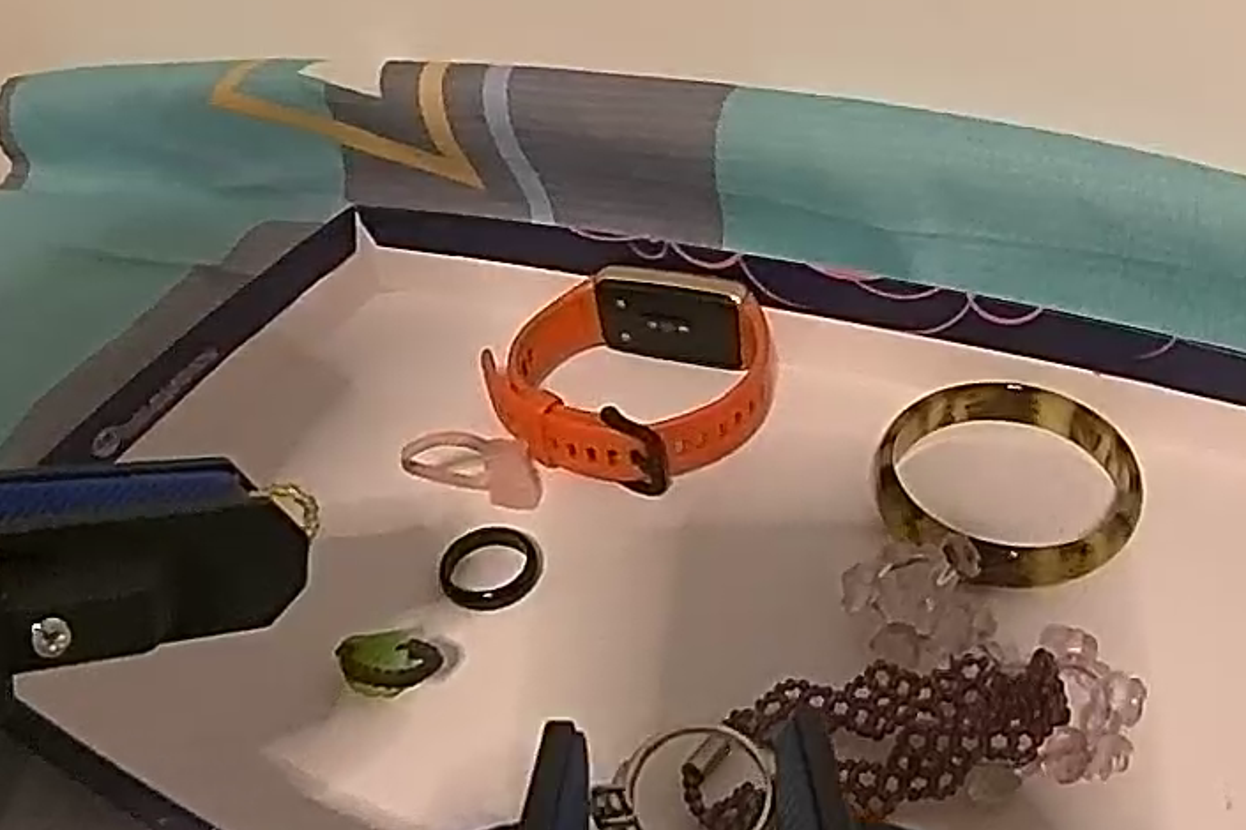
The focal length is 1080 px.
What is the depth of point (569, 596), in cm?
23.0
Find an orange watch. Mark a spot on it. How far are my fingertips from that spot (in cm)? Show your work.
Where the fingertips would meet: pixel (684, 784), depth ≈ 12.9 cm
Orange watch: pixel (691, 322), depth ≈ 27.7 cm
Ahead = object depth − fingertip depth = 27.7 − 12.9 = 14.8 cm
Right of the fingertips ≈ 0.3 cm
Down from the fingertips ≈ -7.9 cm
Distance = √(ahead² + right² + down²) = √(14.8² + 0.3² + (-7.9)²) = 16.8 cm
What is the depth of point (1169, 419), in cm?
24.1
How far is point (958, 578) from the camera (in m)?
0.212
